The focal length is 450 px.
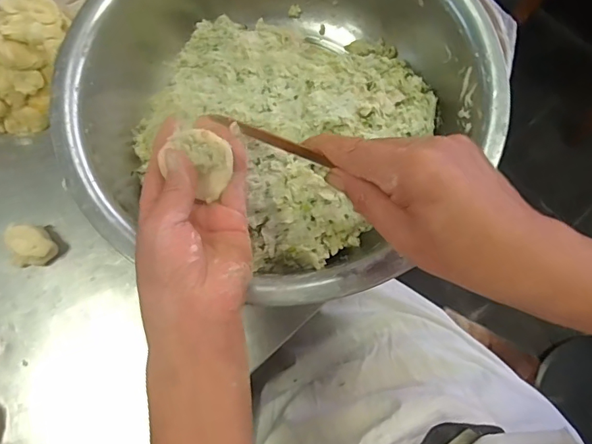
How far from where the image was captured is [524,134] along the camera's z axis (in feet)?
4.670

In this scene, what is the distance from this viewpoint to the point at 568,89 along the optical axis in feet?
4.388

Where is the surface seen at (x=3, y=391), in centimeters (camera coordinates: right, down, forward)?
(-27.1, 15.5, 42.3)

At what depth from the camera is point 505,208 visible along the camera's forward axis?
0.252 metres

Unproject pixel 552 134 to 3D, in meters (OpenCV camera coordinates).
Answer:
(0.779, -0.271, 1.385)

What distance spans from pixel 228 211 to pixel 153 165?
0.219ft

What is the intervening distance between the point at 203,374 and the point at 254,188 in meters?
0.169

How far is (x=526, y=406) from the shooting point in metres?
0.437

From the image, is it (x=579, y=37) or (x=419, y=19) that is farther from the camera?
(x=579, y=37)

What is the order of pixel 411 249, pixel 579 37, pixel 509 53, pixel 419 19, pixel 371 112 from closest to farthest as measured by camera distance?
pixel 411 249
pixel 371 112
pixel 419 19
pixel 509 53
pixel 579 37

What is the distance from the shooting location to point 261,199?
15.27 inches

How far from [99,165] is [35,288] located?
0.495 feet

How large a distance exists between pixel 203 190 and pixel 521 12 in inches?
56.69

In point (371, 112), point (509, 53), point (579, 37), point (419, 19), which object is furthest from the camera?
point (579, 37)

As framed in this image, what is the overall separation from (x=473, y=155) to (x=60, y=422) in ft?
1.358

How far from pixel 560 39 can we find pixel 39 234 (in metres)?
1.518

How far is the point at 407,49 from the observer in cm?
47.6

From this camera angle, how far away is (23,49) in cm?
43.3

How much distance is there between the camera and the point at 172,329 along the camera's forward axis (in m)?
0.268

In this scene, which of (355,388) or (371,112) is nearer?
(371,112)

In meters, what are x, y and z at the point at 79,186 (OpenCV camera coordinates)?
(-0.176, -0.030, 0.359)

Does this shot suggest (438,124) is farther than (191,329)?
Yes

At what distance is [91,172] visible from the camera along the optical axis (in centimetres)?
36.9
